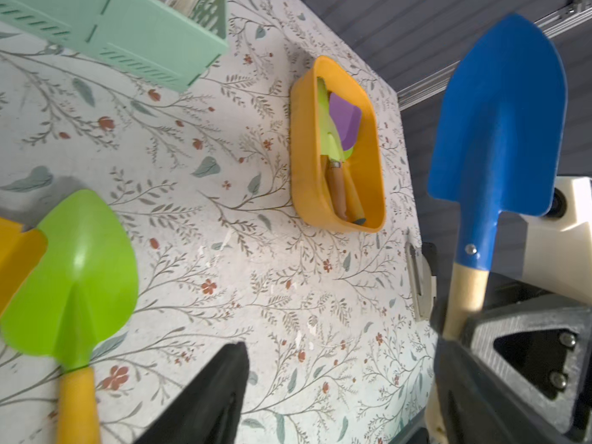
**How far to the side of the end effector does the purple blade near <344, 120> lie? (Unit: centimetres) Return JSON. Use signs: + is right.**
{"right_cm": 1.4}

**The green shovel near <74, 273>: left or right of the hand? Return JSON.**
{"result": "left"}

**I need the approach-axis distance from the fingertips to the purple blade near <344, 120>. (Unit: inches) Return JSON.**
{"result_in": 16.9}

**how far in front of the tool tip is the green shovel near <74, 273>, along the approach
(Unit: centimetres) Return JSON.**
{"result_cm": 9.3}

